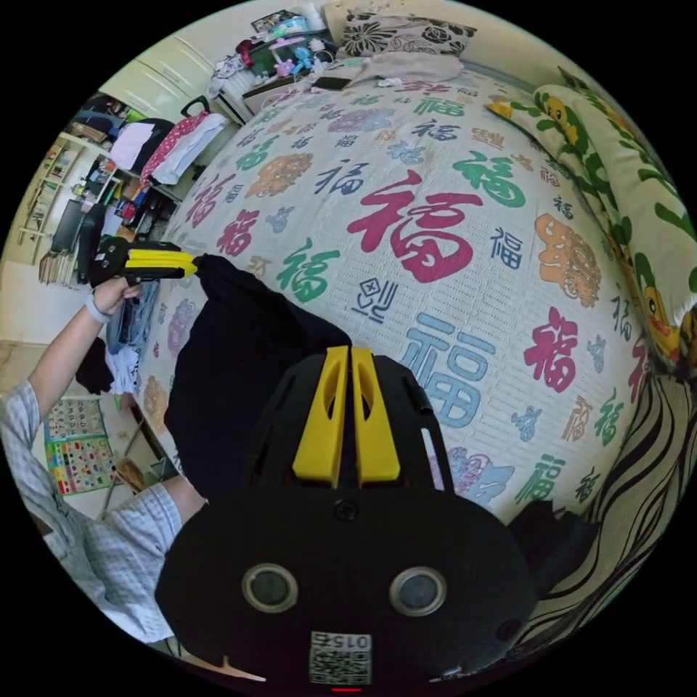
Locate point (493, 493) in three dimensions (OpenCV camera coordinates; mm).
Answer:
(247, 236, 244)

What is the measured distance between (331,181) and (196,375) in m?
0.528

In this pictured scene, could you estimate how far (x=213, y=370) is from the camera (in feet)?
1.275

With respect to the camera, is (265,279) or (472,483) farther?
(265,279)

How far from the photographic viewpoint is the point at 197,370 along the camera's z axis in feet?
1.332

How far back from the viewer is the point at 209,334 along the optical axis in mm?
399

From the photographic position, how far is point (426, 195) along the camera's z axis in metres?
0.287

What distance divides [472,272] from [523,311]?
0.104 metres

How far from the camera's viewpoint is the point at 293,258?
0.345 meters

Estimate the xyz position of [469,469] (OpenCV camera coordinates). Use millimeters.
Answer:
(191, 182, 257)

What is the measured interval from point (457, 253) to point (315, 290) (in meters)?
0.239

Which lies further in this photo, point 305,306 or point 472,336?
point 305,306

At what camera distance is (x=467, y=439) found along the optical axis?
0.857 feet

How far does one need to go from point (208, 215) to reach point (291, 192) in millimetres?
325

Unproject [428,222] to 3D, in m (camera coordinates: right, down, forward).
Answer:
(0.136, -0.218, 0.286)

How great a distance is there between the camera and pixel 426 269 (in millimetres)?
285

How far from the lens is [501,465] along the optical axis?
0.803 ft

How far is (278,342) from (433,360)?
25.3 centimetres

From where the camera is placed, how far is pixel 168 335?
46.2 cm

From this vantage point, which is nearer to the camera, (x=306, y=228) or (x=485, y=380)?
(x=485, y=380)

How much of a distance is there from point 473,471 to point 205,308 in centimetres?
63.1
